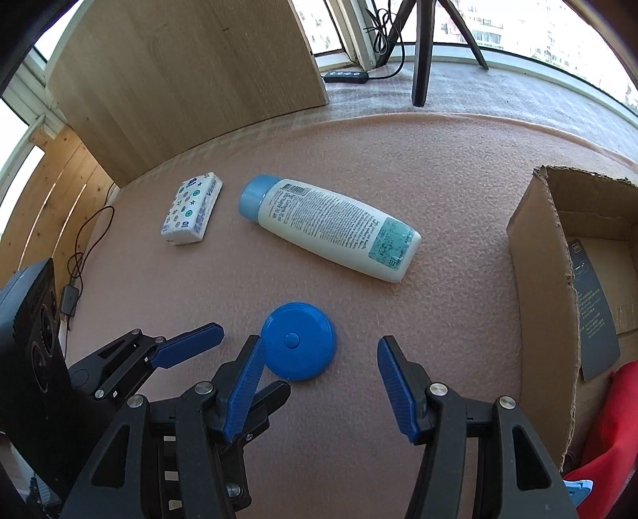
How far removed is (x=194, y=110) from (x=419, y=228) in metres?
0.356

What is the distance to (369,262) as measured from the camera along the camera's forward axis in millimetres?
144

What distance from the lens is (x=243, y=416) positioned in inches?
3.04

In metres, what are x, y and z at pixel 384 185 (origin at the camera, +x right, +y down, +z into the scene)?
(0.051, -0.072, 0.182)

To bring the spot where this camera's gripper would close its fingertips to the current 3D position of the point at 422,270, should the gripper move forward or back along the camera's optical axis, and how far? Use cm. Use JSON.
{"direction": "forward", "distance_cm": 2.0}

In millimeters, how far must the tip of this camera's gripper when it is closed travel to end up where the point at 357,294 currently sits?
45

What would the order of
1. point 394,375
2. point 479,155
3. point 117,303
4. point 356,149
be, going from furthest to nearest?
point 117,303 → point 356,149 → point 479,155 → point 394,375

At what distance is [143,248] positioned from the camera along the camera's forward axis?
0.276 metres

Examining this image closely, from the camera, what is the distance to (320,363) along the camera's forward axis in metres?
0.138

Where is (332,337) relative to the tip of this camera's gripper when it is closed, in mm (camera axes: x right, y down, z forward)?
(6, -1, 14)

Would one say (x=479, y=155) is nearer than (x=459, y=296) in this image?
No

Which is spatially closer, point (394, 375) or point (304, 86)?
point (394, 375)

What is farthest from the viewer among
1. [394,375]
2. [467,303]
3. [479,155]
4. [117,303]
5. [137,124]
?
[137,124]

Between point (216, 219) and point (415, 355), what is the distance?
0.219m

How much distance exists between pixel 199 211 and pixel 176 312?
10.1cm

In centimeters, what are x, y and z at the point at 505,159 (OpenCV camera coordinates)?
(16.4, -10.4, 15.3)

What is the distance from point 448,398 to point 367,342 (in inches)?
3.09

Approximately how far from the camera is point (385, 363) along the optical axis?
10.3 cm

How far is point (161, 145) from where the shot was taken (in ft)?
1.089

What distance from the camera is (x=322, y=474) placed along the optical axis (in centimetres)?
12.1

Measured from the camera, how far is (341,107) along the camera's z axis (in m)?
0.245

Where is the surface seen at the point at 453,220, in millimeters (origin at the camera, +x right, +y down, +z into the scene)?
(94, -40, 153)

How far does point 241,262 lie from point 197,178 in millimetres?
122

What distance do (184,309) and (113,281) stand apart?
213mm

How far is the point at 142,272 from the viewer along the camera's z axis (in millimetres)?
255

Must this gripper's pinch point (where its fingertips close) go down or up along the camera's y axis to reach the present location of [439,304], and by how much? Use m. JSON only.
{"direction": "up", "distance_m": 0.019}

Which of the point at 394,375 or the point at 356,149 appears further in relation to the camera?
the point at 356,149
